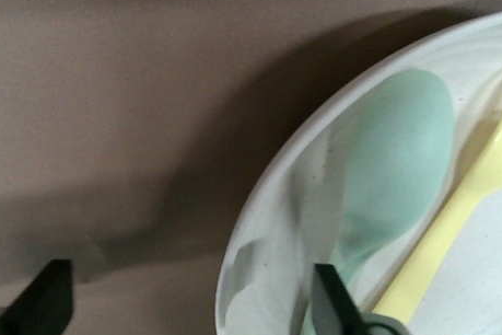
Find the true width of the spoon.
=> around 3.6 centimetres
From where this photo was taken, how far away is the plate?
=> around 20.8 centimetres
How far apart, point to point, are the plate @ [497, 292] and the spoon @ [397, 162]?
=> around 12.6 centimetres
